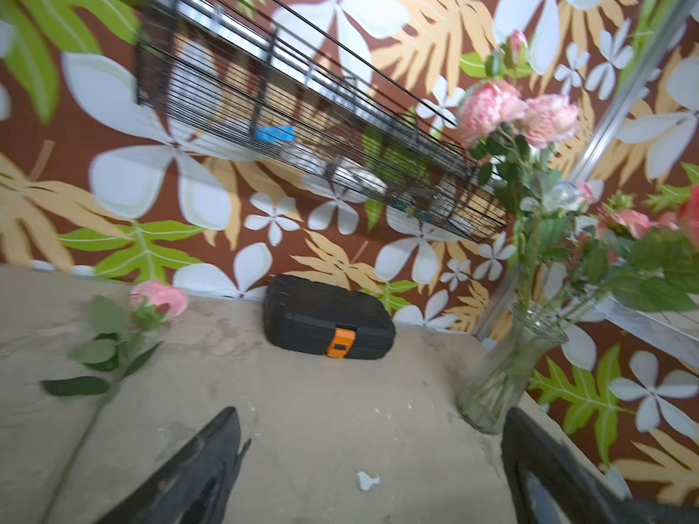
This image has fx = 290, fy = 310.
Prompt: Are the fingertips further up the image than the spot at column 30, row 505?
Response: Yes.

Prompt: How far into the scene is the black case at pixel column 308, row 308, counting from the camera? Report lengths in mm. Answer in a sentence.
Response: The black case at pixel column 308, row 308 sits 498 mm from the camera.

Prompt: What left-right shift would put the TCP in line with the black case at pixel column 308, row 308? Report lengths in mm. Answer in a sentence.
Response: The lateral move that lines the hand up with the black case at pixel column 308, row 308 is 108 mm left.

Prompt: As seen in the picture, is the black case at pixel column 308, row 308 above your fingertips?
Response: Yes.

